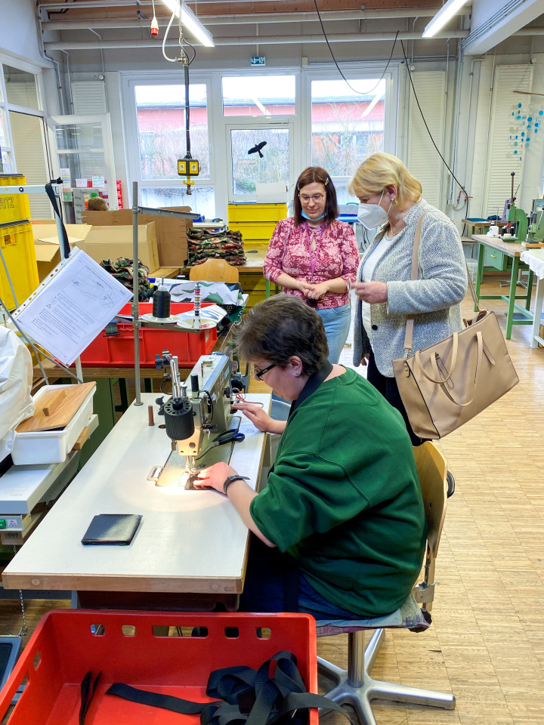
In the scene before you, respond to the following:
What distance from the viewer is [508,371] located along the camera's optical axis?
76.8 inches

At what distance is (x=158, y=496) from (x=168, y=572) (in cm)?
31

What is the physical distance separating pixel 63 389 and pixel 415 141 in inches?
280

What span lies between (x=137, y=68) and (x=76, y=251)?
7.02 metres

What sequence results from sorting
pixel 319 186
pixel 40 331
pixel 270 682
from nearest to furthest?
pixel 270 682, pixel 40 331, pixel 319 186

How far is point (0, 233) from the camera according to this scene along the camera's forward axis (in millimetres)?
2375

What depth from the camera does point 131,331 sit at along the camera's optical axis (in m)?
2.43

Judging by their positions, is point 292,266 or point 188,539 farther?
point 292,266

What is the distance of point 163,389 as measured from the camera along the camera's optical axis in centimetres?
203

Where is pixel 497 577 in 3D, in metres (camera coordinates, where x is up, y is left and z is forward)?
(-0.82, -0.86, 2.20)

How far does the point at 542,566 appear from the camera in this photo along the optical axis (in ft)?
7.41

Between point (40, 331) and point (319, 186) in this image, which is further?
point (319, 186)

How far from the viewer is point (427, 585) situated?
1.48m

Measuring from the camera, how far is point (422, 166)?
779 cm

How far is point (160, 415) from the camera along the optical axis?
1947 millimetres

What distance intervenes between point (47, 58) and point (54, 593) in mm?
7765

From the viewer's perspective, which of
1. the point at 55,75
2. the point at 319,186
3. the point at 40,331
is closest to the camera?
the point at 40,331

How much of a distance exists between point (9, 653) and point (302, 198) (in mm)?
2203

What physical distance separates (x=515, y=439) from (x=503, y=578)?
134 centimetres

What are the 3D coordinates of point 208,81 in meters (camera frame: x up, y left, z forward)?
(3.74, 0.85, 7.70)

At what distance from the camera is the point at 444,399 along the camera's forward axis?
6.15 feet

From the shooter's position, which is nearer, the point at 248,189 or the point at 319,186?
the point at 319,186

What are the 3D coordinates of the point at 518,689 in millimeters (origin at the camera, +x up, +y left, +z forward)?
(-968, -729, 1712)
